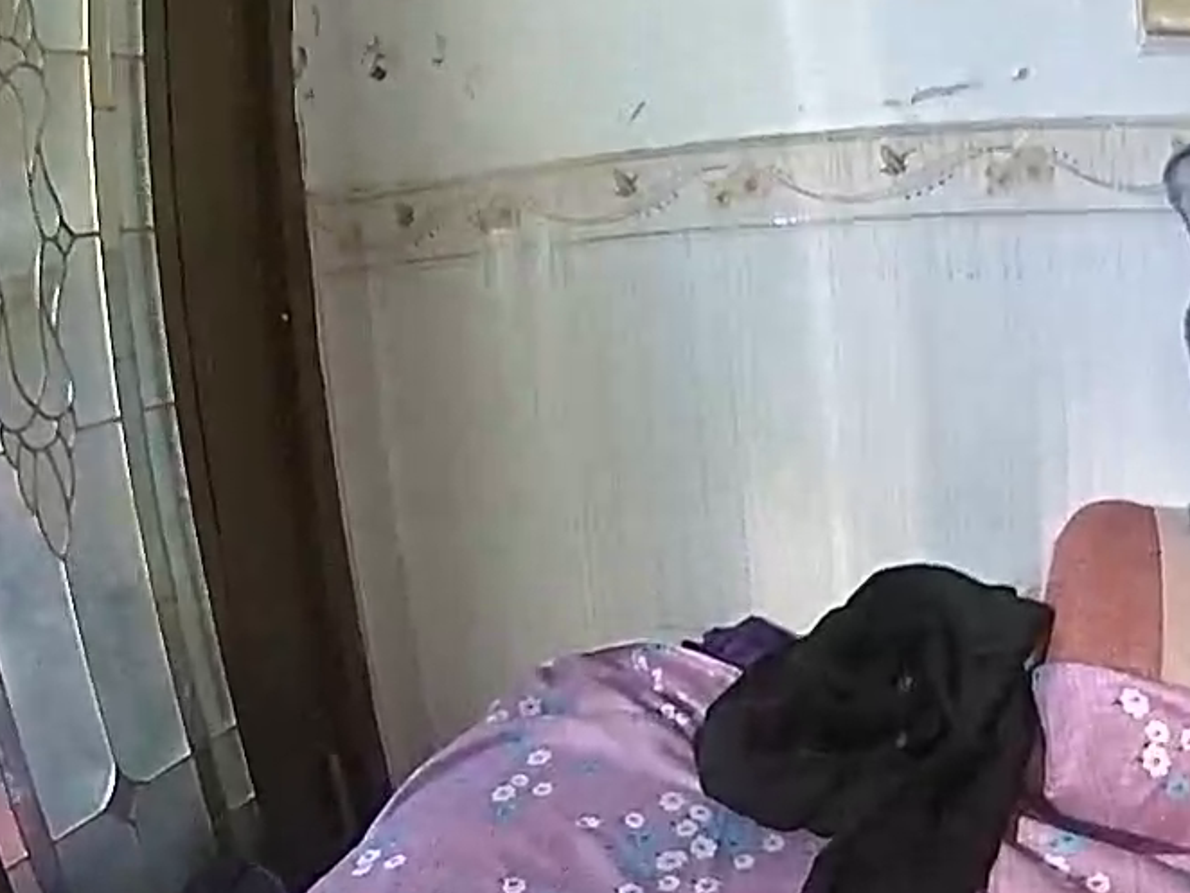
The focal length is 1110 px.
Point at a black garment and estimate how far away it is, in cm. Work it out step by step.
Position in the image: (883, 732)
Edge pixels: (736, 682), (1019, 786)
Apparent span = √((1019 − 736)² + (786 − 682)²) = 302 px
Real span ≈ 25.4 cm
Depth = focal length × real span ÷ apparent span = 1110 × 25.4 ÷ 302 = 93.4 cm
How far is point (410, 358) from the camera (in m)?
1.321
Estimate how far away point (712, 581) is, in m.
1.269
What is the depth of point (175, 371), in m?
1.044
